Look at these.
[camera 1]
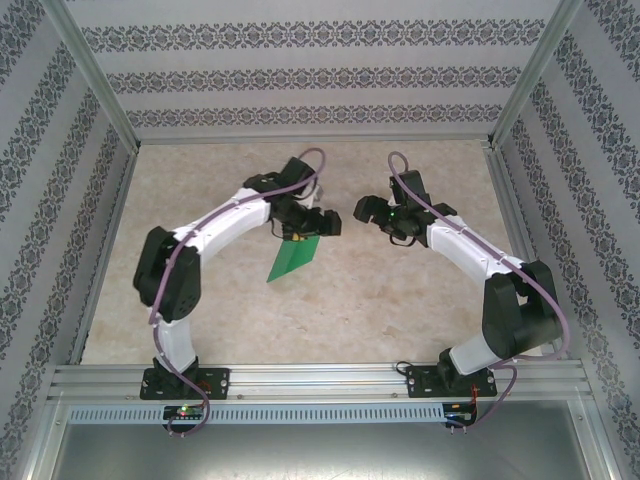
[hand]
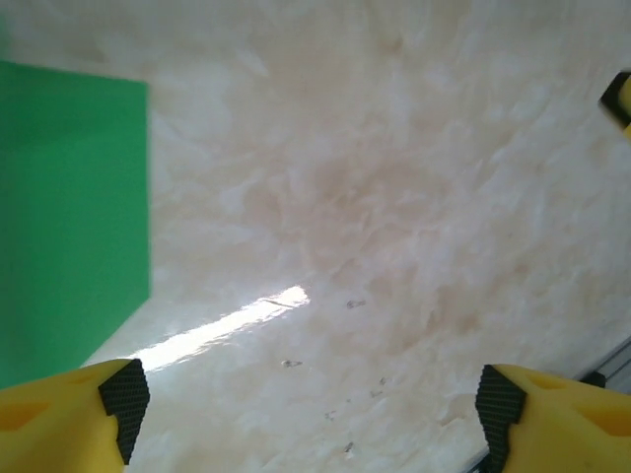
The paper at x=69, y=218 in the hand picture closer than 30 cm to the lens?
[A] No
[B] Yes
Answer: B
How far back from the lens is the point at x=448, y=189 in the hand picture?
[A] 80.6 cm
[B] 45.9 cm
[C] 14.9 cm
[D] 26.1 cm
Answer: D
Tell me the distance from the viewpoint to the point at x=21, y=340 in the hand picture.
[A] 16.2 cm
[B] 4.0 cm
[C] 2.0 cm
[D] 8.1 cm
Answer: A
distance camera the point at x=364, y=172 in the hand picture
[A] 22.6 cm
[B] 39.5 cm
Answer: A
